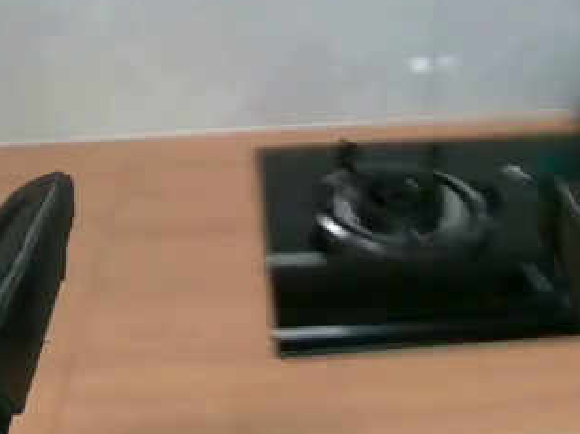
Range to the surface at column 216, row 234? About 0.738 m.
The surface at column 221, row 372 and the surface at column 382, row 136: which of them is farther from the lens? The surface at column 382, row 136.
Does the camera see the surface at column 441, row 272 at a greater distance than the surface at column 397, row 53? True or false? False.
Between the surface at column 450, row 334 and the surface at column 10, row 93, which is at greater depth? The surface at column 10, row 93.
